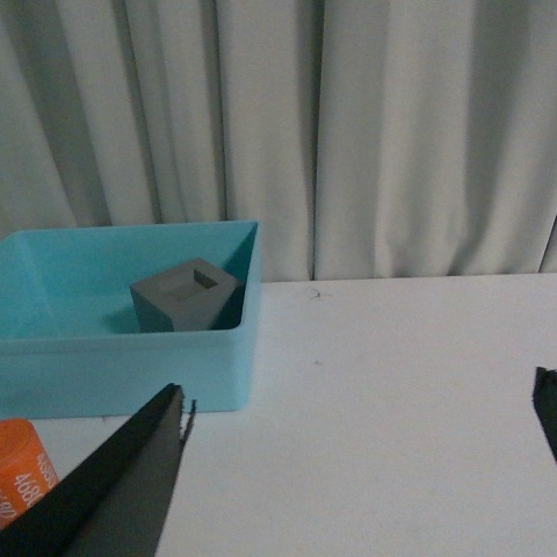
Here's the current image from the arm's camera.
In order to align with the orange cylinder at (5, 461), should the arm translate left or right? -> Pretty sure it's left.
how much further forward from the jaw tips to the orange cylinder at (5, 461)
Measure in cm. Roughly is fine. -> 13 cm more.
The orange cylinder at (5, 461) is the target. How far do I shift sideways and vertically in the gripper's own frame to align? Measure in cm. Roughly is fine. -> It's 21 cm to the left and 19 cm down.
